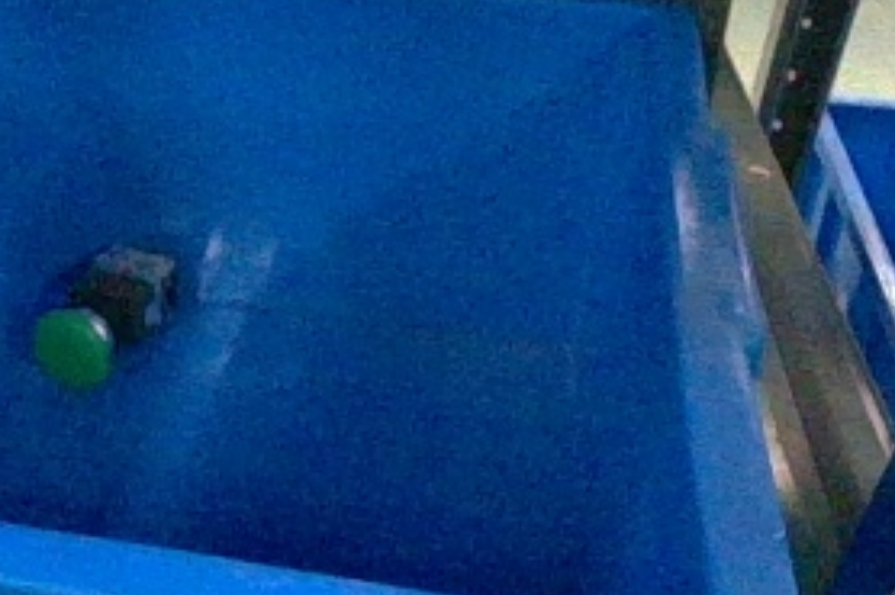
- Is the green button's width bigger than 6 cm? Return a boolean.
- False
